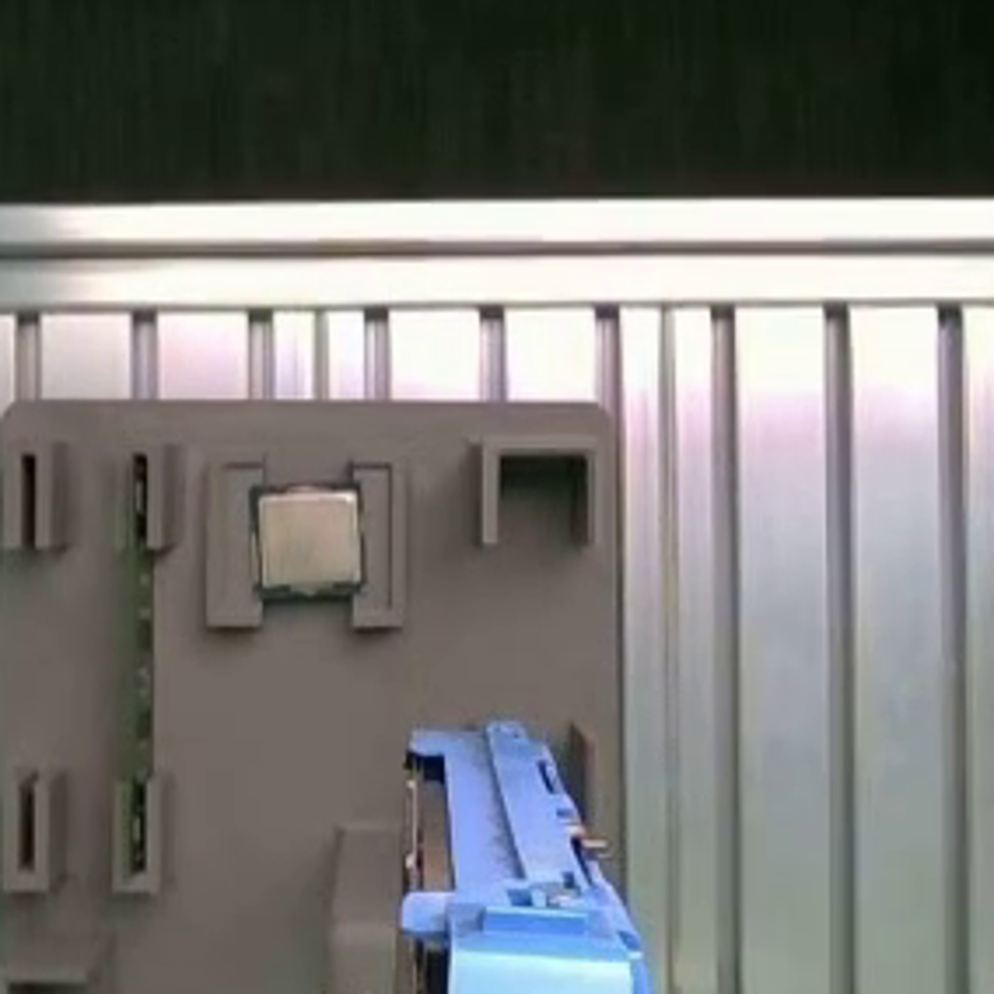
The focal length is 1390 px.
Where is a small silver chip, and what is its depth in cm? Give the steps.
Position in the image: (302, 526)
Endpoints: (308, 488), (308, 596)
Apparent size = 596 - 488 = 108 px
Actual size ≈ 3.5 cm
Distance = focal length × actual size / apparent size = 1390 × 3.5 / 108 = 45.0 cm
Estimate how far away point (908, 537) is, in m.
0.478
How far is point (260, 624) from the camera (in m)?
0.461
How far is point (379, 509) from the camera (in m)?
0.460
